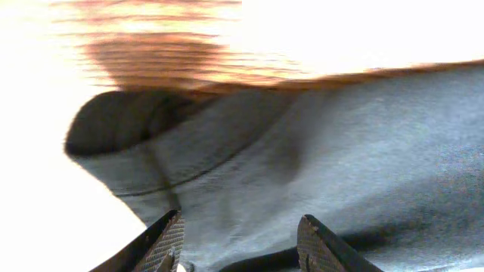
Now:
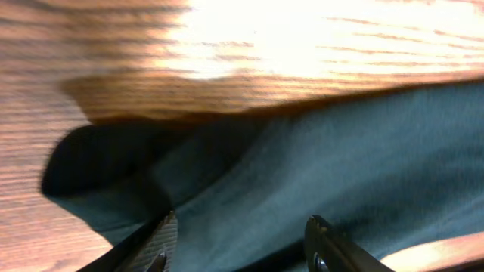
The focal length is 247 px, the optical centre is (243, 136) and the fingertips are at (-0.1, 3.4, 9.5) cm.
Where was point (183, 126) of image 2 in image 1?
[207, 96]
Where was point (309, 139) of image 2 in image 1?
[349, 119]
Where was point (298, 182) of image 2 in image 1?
[333, 169]
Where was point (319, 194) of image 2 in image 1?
[361, 186]
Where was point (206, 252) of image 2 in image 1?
[225, 232]
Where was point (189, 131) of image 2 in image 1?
[209, 102]
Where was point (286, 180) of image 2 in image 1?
[316, 166]
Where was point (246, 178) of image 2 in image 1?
[267, 159]
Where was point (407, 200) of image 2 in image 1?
[482, 208]
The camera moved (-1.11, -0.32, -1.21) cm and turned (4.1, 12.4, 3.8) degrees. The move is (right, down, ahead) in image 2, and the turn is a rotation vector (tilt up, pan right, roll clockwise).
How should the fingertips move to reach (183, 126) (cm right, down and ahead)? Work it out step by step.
Match in image 1: (207, 96)
Lens distortion: small
Corrected for the turn = (207, 96) rotated by (-4.1, -12.4, -3.8) degrees = (148, 117)
Disparity in x = 148 - 183 = -35 px
Pixels from centre = 148 - 243 = -95 px
Depth = (focal length · move right - pixels from centre · move ahead) / disparity = (247 · (-1.11) - (-95) · (-1.21)) / (-35) = (-274.17 - 114.95) / (-35) = -389.12 / (-35) = 11.1 cm
Right of the camera = (x - centre x) · depth / focal length = (183 - 243) · 11.1 / 247 = -2.7 cm
Down from the camera = (y - centre y) · depth / focal length = (126 - 136) · 11.1 / 247 = -0.4 cm
From the fingertips = (right, down, depth) - fingertips = (-2.7, -0.4, 11.1) - (-0.1, 3.4, 9.5) = (-2.6, -3.8, 1.6) cm
Between the fingers? no
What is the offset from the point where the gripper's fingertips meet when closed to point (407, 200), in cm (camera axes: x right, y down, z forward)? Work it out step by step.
Match in image 1: (482, 208)
Lens distortion: small
Corrected for the turn = (482, 208) rotated by (-4.1, -12.4, -3.8) degrees = (402, 202)
Disparity in x = 402 - 407 = -5 px, too small to triangulate
Depth by eye ≈ 19.8 cm
Right of the camera ≈ 13.3 cm
Down from the camera ≈ 5.2 cm
From the fingertips = (right, down, depth) - fingertips = (13.3, 5.2, 19.8) - (-0.1, 3.4, 9.5) = (13.4, 1.8, 10.3) cm
Between the fingers? no
